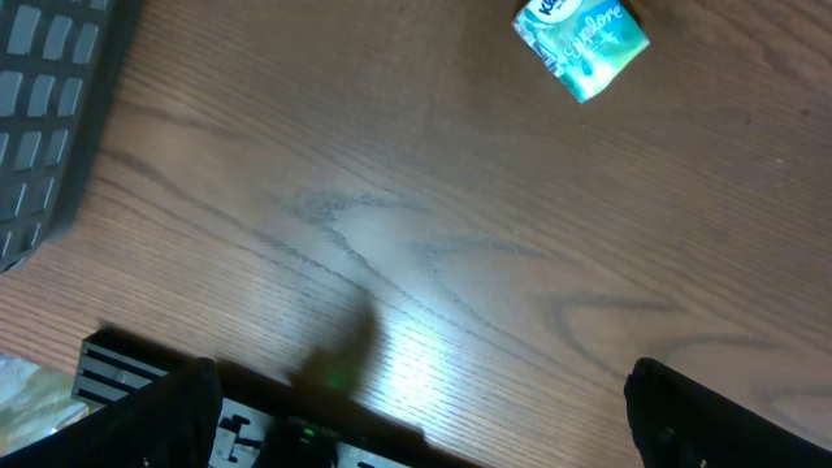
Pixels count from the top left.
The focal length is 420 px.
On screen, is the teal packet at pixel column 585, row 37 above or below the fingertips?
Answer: above
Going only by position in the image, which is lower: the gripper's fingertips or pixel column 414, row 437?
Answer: pixel column 414, row 437
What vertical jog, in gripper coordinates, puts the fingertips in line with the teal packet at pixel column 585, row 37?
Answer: up 6.8 centimeters
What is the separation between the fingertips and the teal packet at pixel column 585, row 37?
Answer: 25.9 centimeters
